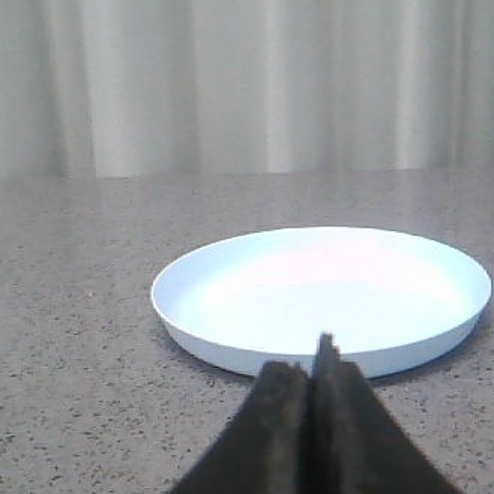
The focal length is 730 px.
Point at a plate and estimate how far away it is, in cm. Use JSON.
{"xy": [247, 301], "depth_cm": 42.9}
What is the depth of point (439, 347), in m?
0.344
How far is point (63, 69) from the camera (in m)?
0.725
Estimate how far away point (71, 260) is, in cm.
51.0
